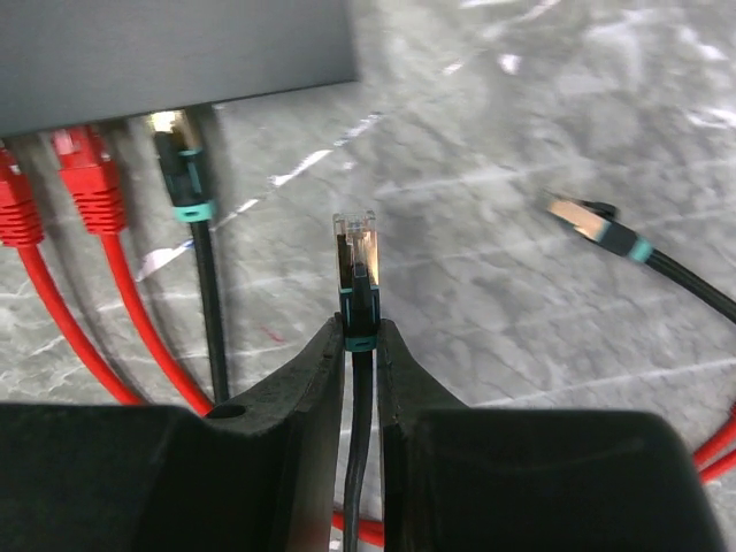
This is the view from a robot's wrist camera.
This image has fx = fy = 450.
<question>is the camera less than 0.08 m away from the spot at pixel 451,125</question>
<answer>no</answer>
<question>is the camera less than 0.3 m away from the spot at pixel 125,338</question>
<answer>yes</answer>
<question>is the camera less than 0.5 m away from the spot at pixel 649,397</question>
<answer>yes</answer>
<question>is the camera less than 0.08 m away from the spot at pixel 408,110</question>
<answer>no</answer>
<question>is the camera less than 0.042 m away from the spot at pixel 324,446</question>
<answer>no</answer>
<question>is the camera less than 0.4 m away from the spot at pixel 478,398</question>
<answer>yes</answer>
